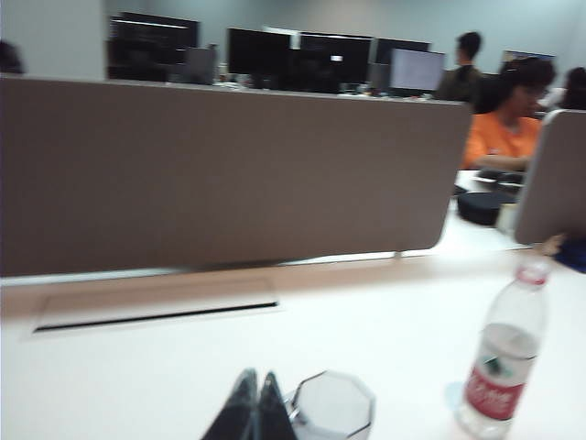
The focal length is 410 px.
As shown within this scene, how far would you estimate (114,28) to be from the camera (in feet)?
12.17

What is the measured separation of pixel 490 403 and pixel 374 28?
5.54m

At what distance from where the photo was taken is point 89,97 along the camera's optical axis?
63.5 centimetres

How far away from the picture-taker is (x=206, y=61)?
405.2cm

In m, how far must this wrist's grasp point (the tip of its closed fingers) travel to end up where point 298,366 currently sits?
0.53

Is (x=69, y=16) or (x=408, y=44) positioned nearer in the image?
(x=69, y=16)

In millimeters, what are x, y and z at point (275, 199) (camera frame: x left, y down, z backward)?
(49, -42, -790)

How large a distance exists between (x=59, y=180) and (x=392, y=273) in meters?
0.64

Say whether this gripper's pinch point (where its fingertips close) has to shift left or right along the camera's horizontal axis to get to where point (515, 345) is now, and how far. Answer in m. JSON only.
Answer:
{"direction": "right", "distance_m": 0.241}

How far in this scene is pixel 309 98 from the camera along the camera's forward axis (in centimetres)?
73.2

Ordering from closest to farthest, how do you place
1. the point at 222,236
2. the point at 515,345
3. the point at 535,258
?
the point at 515,345 < the point at 222,236 < the point at 535,258

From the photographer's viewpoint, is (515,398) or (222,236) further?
(222,236)

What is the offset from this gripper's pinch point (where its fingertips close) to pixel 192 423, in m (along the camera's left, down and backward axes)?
(0.119, 0.201, -0.401)

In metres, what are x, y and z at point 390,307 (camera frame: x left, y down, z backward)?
(-0.164, 0.158, -0.760)

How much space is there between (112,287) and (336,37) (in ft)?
12.52

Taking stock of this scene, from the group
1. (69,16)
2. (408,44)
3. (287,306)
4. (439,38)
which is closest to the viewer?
(287,306)

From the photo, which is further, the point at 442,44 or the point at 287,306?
the point at 442,44

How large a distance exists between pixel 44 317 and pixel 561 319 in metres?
0.89

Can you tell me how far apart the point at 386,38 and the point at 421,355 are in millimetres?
4865

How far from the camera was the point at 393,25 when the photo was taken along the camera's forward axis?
525.0 centimetres

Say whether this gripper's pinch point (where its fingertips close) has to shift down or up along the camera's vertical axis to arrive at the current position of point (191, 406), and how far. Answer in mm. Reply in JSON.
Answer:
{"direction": "down", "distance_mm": 191}

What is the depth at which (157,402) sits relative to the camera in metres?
0.52

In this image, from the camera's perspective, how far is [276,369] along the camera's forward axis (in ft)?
1.93

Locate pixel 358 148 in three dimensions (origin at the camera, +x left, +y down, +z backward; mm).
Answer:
(-111, -140, -797)

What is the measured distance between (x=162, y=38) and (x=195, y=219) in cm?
366.0

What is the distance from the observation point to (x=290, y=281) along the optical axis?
0.81 metres

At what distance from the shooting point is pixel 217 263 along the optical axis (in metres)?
0.81
